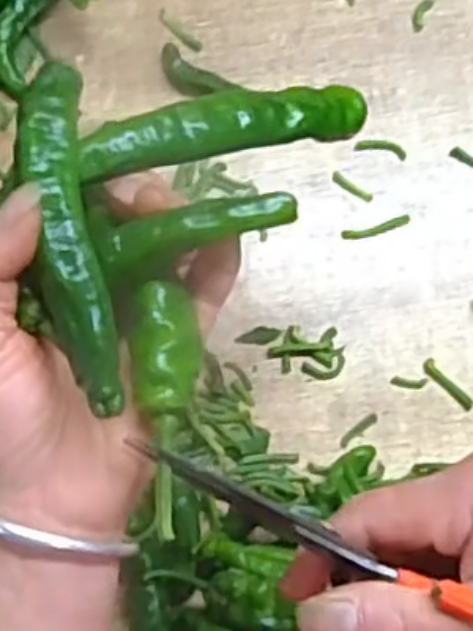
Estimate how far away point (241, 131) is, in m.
0.344
